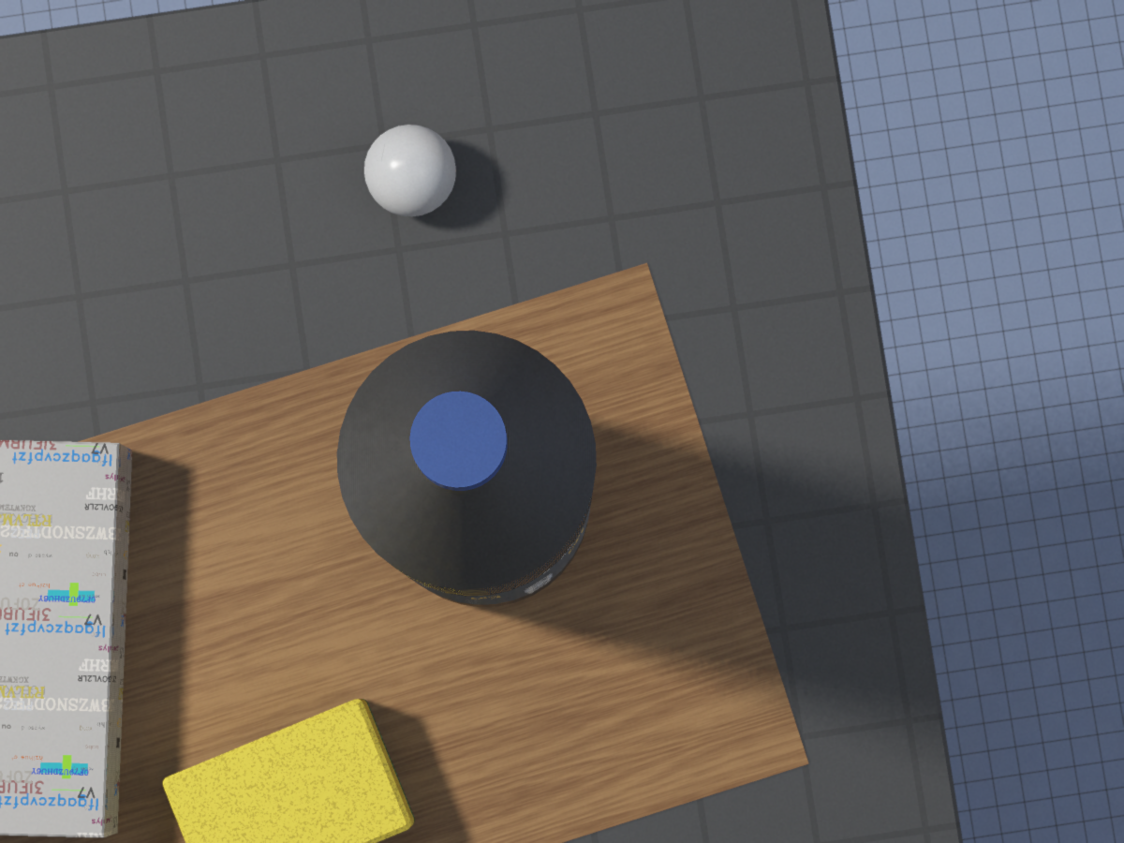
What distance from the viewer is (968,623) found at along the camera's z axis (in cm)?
206.1

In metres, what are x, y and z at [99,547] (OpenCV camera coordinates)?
(-0.188, 0.051, 1.140)

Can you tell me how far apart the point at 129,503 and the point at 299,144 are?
0.553 ft

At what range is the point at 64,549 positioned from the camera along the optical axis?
1.140 metres

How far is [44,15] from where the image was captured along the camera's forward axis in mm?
2103

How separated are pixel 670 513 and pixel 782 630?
0.223 feet

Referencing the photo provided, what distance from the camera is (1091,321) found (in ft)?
6.829

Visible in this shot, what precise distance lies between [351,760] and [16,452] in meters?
0.186

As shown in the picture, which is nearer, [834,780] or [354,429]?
[354,429]

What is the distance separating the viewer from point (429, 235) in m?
1.189

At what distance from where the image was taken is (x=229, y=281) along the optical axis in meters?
1.187

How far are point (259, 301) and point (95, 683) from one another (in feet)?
0.579

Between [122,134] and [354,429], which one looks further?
[122,134]

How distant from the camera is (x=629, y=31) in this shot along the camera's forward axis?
1.197m

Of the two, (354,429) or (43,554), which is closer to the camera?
(354,429)

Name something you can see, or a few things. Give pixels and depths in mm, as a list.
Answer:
- ball (409,170): 1153 mm

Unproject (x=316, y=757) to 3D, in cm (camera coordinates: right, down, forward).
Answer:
(-10.0, 13.6, 113.6)

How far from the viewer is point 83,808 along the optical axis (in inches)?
44.48
